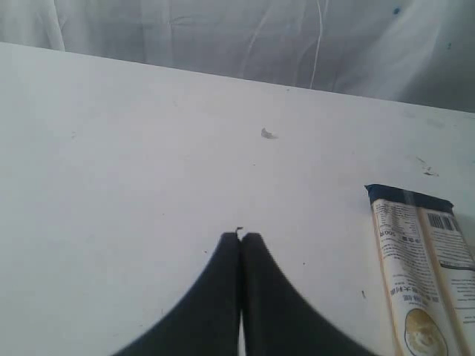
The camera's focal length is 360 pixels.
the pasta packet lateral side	Right
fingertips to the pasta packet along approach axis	174 millimetres
